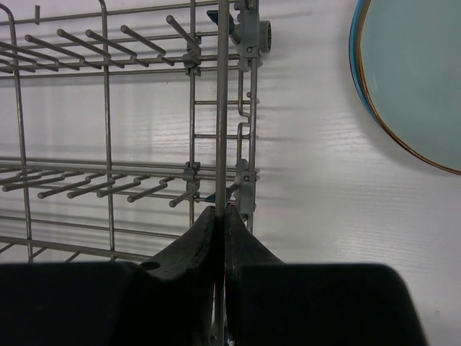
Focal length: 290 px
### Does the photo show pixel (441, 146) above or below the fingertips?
above

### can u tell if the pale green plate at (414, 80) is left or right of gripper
right

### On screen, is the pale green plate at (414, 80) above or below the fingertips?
above

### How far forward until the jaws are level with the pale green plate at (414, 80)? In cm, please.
11.9 cm

